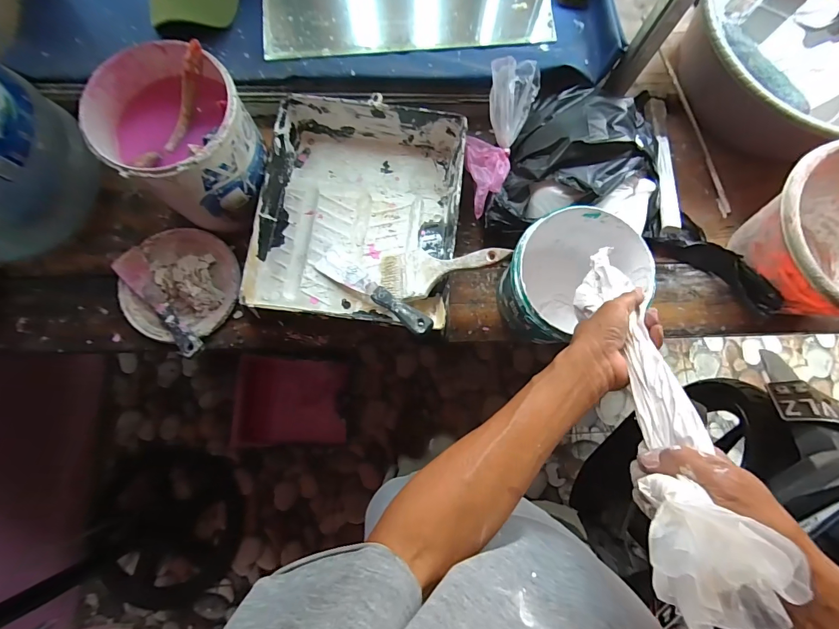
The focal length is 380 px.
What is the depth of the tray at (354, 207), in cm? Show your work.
Opposite edges: (373, 98), (345, 318)
Actual span parallel to the image plane ≈ 35.0 cm
Span in the image = √((373 - 345)² + (318 - 98)²) = 222 px
Depth = focal length · actual span / span in the image = 380 · 35.0 / 222 = 59.9 cm
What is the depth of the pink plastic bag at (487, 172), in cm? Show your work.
Opposite edges: (477, 137), (477, 219)
Actual span parallel to the image plane ≈ 12.7 cm
Span in the image = 219 - 137 = 82 px
Depth = focal length · actual span / span in the image = 380 · 12.7 / 82 = 58.9 cm
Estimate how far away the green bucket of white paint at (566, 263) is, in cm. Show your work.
Opposite edges: (498, 282), (655, 281)
Actual span parallel to the image plane ≈ 21.7 cm
Span in the image = √((655 - 498)² + (282 - 281)²) = 157 px
Depth = focal length · actual span / span in the image = 380 · 21.7 / 157 = 52.5 cm
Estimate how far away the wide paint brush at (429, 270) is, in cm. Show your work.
Opposite edges: (380, 283), (512, 252)
Actual span parallel to the image plane ≈ 19.3 cm
Span in the image = √((512 - 380)² + (283 - 252)²) = 136 px
Depth = focal length · actual span / span in the image = 380 · 19.3 / 136 = 53.9 cm
